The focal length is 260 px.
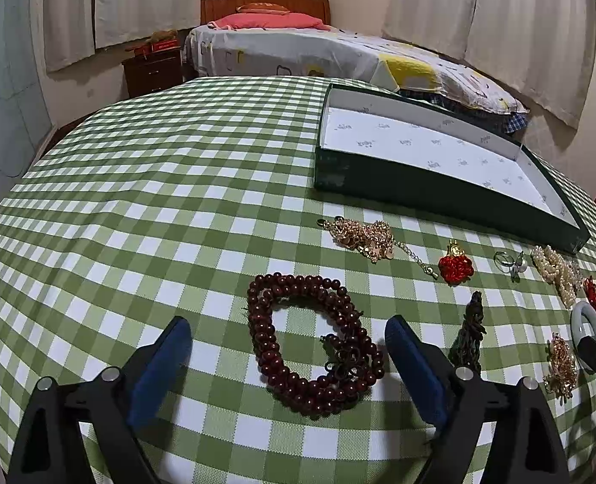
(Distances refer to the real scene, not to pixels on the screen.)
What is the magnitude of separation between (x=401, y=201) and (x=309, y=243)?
8.2 cm

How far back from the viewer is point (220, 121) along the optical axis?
0.893ft

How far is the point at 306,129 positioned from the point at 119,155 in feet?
0.673

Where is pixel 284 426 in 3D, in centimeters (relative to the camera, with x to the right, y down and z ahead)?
(-0.5, 7.5, 8.9)

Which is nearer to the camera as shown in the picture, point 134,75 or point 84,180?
point 84,180

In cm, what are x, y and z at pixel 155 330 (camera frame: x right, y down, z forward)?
(-7.0, 4.3, 11.1)

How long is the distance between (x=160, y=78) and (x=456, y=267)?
2143 mm

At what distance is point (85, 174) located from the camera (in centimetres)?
20.2

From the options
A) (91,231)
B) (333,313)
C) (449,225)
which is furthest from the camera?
(449,225)

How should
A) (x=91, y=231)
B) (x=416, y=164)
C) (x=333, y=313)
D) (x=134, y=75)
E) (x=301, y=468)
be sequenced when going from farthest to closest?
(x=134, y=75) > (x=416, y=164) > (x=91, y=231) > (x=333, y=313) > (x=301, y=468)

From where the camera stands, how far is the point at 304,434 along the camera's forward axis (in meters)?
0.087

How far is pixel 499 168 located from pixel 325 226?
11.49 inches

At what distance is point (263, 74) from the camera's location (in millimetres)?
863

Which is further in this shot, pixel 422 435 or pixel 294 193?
pixel 294 193

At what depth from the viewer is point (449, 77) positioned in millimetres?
592

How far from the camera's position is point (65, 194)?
0.179 meters

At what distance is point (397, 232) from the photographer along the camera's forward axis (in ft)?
0.553

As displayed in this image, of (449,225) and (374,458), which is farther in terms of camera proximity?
(449,225)

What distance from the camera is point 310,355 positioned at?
0.112m

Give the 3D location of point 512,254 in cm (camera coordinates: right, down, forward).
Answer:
(18.0, 0.9, 16.6)

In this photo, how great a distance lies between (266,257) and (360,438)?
0.348ft

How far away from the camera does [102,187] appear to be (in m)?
0.185

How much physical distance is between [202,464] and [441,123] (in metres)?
0.423
